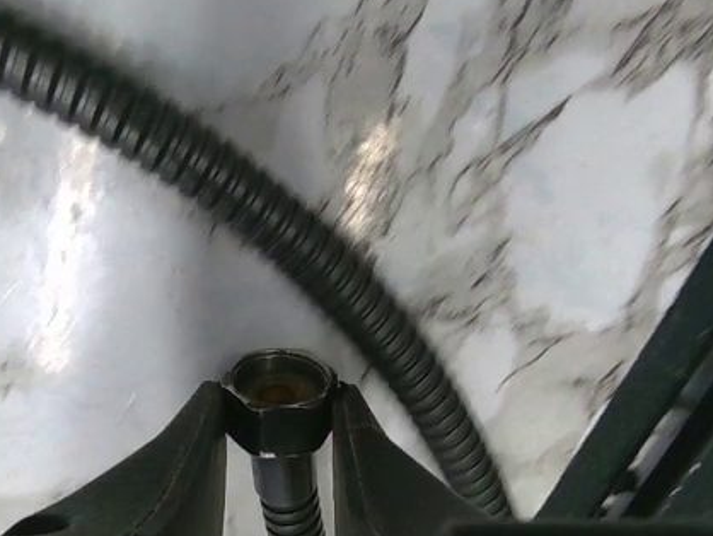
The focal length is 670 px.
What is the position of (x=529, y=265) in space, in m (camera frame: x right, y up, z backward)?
(0.038, 0.000, -0.150)

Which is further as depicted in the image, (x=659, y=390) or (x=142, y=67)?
(x=659, y=390)

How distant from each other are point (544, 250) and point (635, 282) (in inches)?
0.97

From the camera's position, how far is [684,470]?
7.32 inches

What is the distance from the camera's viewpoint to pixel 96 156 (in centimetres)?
12.5

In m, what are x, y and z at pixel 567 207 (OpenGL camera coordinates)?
(0.044, 0.013, -0.146)

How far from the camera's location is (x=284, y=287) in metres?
0.14

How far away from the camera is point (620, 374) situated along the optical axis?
0.543 feet

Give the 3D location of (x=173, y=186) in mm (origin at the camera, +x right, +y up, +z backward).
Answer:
(-35, 15, -126)

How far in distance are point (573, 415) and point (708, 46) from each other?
0.09 metres

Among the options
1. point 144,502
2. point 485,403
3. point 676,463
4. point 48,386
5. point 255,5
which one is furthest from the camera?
point 676,463

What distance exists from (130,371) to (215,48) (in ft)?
0.23

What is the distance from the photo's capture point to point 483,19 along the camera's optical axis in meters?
0.13

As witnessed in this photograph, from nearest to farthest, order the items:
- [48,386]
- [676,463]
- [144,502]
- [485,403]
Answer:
[144,502], [48,386], [485,403], [676,463]

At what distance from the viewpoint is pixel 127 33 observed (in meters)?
0.12

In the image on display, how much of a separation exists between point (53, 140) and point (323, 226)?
0.05m

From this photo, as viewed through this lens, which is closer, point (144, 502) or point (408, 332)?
point (144, 502)

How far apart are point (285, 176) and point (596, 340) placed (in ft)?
0.27

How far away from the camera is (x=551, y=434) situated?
6.69 inches

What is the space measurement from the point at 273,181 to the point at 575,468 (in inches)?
4.73

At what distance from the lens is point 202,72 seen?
12.3 centimetres

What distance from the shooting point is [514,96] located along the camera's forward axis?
0.441 ft

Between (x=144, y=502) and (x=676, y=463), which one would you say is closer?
(x=144, y=502)
